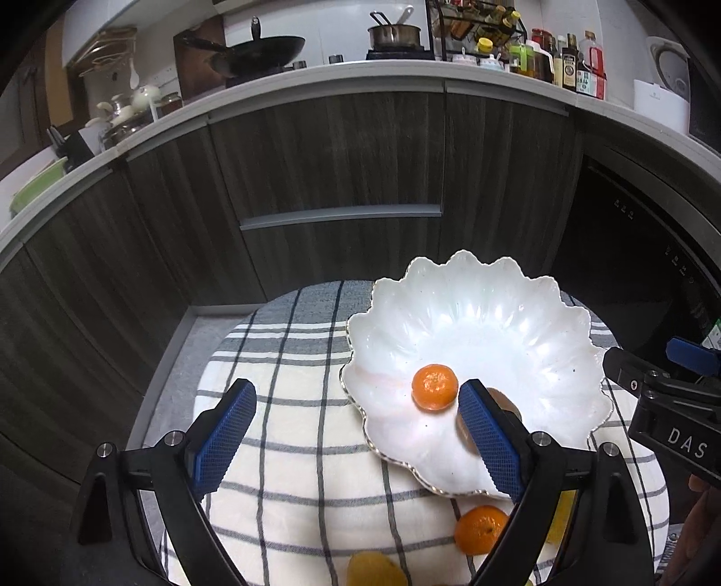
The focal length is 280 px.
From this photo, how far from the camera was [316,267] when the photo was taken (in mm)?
864

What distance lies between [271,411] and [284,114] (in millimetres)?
632

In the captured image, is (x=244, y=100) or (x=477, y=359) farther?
(x=244, y=100)

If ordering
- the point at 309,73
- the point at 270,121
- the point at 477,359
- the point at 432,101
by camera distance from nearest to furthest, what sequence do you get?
the point at 477,359, the point at 309,73, the point at 432,101, the point at 270,121

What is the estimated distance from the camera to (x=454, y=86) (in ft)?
1.500

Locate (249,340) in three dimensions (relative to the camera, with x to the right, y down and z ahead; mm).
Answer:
(-146, 46, 357)

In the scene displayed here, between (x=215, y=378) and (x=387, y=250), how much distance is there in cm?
61.9

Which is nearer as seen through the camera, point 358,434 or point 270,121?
point 358,434

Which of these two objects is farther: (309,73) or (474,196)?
(474,196)

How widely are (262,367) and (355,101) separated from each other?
58.7 cm

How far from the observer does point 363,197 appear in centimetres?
69.5

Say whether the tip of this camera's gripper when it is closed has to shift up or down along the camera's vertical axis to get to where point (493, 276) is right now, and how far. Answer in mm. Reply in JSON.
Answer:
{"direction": "up", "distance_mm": 73}

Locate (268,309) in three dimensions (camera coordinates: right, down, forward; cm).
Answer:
(-13.1, 0.4, 39.7)

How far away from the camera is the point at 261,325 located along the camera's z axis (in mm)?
375

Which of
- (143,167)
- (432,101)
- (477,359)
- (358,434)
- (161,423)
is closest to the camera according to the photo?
(358,434)

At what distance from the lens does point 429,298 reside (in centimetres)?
33.2

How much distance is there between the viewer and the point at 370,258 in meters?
0.828

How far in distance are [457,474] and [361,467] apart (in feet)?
0.295

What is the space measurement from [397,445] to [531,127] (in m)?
0.757

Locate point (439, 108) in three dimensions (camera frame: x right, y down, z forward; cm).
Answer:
(19.1, -46.2, 50.5)

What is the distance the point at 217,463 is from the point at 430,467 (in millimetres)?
190

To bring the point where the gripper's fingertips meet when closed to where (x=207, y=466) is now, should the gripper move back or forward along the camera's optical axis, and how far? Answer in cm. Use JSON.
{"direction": "back", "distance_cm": 6.8}

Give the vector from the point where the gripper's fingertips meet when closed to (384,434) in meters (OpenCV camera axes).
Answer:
(0.023, 0.073, 0.084)

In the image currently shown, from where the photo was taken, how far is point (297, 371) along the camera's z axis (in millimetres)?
318

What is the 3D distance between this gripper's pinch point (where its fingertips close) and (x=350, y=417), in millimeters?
163

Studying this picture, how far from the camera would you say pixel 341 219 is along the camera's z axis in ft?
2.418

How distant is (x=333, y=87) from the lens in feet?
1.588
